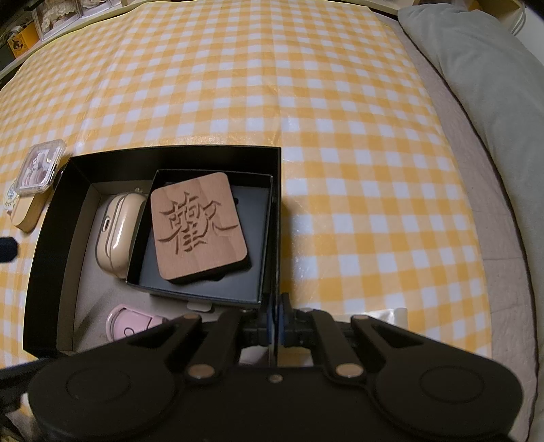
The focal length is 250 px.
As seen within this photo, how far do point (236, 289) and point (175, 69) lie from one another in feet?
1.03

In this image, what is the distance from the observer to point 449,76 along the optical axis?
30.3 cm

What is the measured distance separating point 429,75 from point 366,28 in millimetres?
152

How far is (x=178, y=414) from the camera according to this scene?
0.128 ft

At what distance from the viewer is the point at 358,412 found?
0.04 m

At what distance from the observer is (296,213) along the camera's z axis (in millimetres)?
227

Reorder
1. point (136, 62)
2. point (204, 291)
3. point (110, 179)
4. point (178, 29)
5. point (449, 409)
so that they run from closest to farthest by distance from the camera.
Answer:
1. point (449, 409)
2. point (204, 291)
3. point (110, 179)
4. point (136, 62)
5. point (178, 29)

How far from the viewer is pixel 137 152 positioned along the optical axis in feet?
0.56

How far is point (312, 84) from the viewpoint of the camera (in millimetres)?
280

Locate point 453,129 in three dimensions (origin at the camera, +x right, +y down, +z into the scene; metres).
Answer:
(0.269, -0.164, 0.296)

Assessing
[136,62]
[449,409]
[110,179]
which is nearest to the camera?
[449,409]

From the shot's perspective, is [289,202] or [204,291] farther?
[289,202]

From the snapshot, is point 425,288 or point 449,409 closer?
point 449,409

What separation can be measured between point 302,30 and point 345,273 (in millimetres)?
389

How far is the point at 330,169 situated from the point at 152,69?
11.68 inches

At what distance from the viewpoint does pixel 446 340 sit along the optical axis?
191mm

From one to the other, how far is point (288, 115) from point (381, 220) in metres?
0.15

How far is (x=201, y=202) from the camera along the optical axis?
0.18 m

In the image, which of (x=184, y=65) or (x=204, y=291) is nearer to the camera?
(x=204, y=291)

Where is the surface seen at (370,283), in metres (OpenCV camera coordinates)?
(0.080, 0.041, 0.209)

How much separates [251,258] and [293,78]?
0.807 ft

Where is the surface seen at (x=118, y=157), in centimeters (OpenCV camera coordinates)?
(-13.3, -6.5, 17.3)

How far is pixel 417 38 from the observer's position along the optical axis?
13.24 inches
